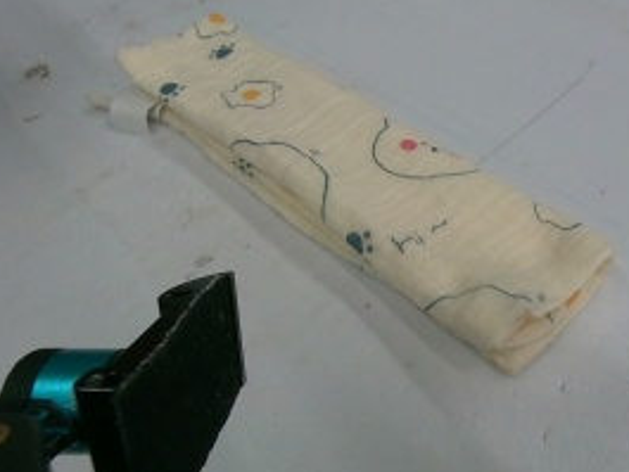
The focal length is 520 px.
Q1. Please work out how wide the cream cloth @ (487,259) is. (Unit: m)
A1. 0.067 m

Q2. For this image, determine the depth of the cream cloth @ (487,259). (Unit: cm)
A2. 19.5 cm

